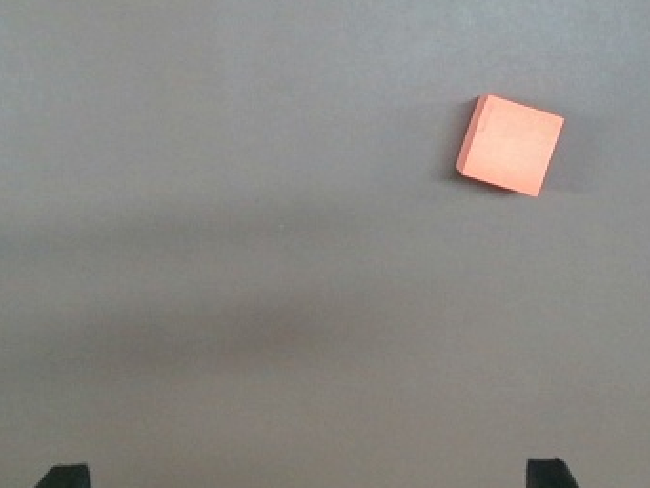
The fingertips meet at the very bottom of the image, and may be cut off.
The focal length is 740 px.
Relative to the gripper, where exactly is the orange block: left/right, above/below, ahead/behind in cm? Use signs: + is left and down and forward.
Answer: -12.9, -6.2, 40.5
